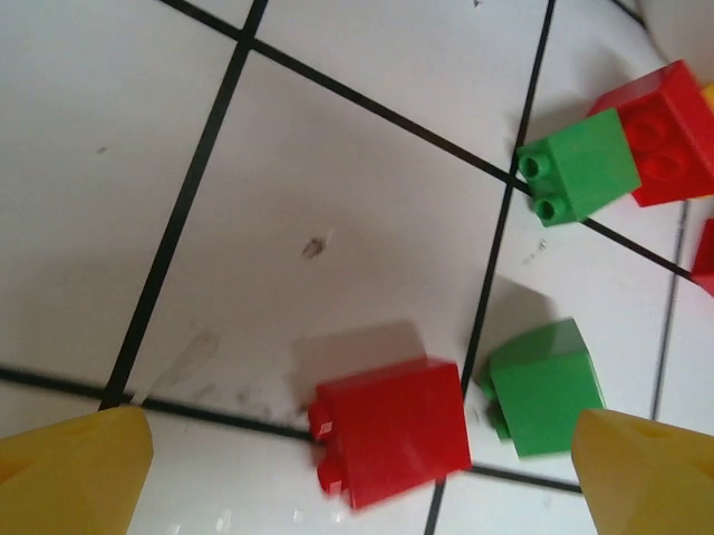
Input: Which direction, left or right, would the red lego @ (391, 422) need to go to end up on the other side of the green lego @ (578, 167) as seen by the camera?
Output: right
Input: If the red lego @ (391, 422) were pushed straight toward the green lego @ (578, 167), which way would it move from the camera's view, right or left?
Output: right
